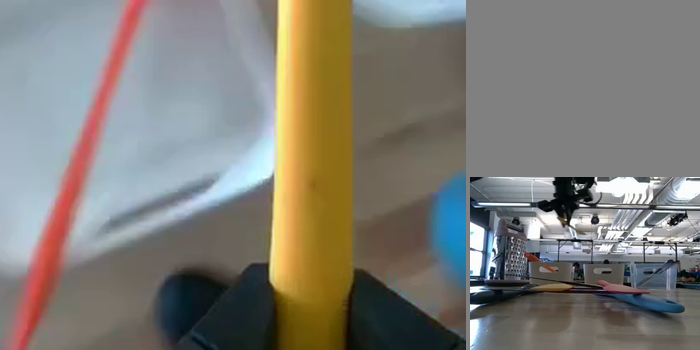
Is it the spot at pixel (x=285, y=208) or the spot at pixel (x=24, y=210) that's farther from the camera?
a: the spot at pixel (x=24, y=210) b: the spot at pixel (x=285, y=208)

a: the spot at pixel (x=24, y=210)

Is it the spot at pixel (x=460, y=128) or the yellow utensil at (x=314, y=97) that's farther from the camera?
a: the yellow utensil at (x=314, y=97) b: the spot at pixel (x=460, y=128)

b: the spot at pixel (x=460, y=128)

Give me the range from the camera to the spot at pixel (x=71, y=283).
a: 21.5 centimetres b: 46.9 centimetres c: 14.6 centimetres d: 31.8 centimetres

d: 31.8 centimetres

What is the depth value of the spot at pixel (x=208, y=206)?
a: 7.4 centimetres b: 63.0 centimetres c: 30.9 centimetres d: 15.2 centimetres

c: 30.9 centimetres

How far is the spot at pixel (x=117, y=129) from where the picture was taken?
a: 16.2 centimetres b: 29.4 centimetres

b: 29.4 centimetres

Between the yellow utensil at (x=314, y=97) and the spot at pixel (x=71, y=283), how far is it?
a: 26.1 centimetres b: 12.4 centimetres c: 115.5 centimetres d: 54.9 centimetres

a: 26.1 centimetres

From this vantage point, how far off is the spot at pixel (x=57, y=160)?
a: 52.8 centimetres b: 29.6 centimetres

b: 29.6 centimetres

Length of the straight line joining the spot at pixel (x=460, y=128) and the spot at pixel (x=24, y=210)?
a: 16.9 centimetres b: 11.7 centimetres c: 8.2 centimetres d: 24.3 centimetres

d: 24.3 centimetres

